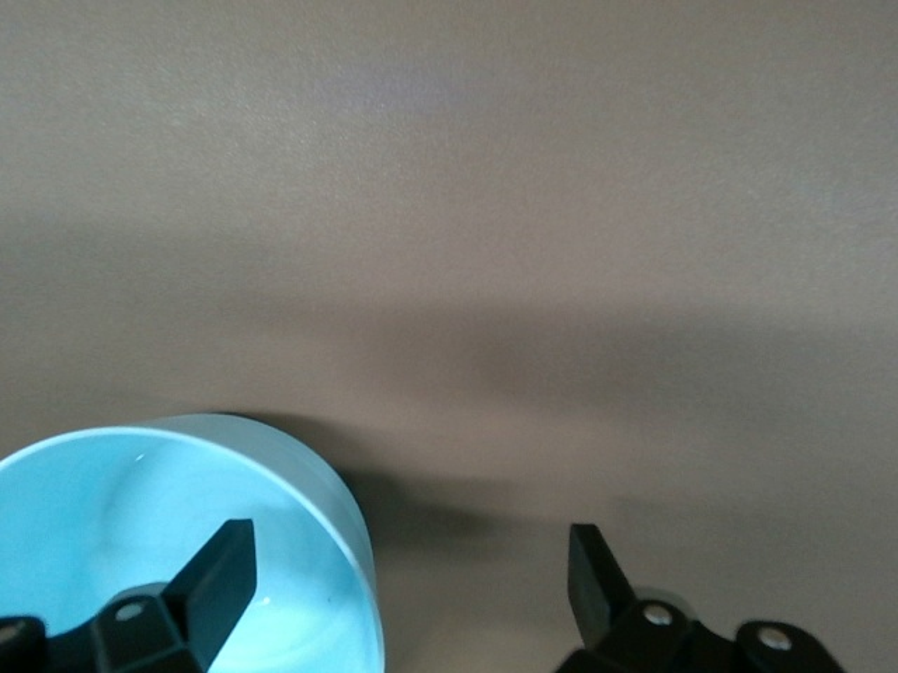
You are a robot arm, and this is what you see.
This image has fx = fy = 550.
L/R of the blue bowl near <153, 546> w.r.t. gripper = Left.
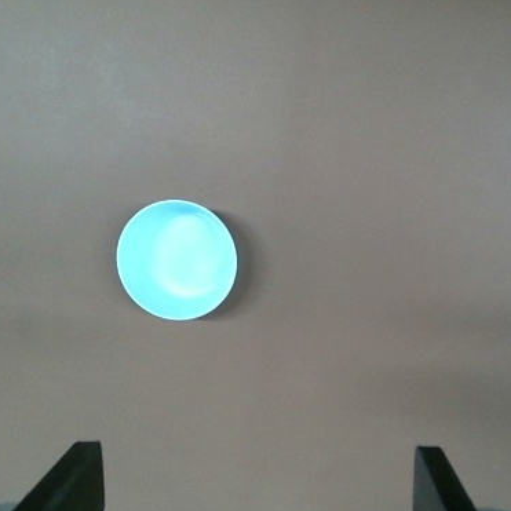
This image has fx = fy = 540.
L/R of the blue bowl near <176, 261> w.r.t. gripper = Left.
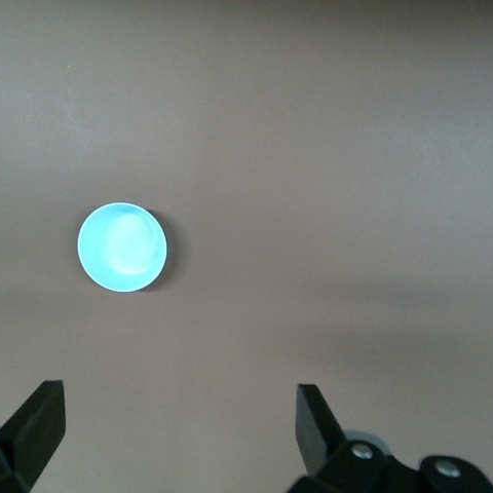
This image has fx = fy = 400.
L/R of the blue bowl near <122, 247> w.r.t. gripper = Left.
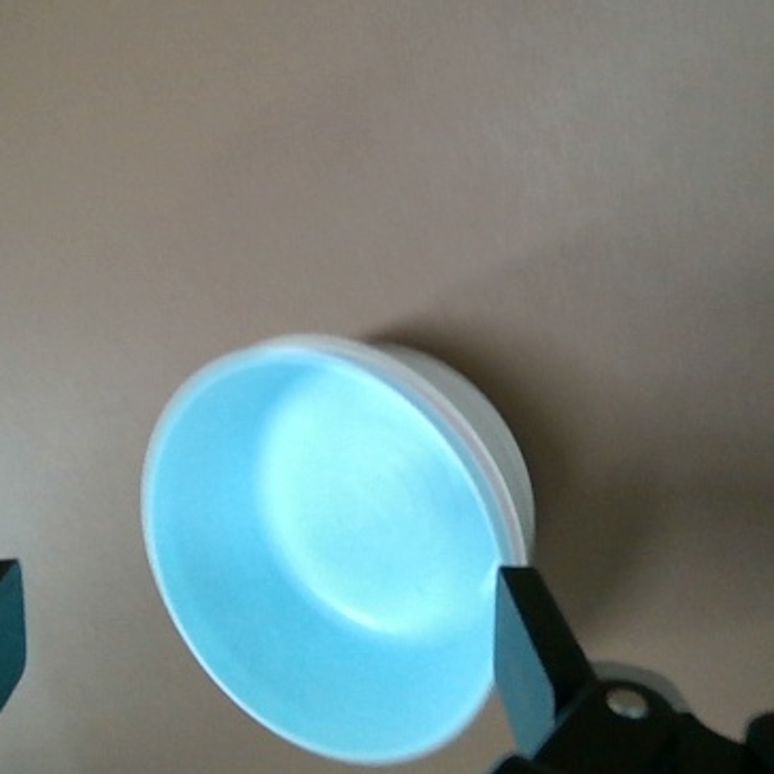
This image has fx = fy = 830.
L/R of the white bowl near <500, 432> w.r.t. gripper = Right.
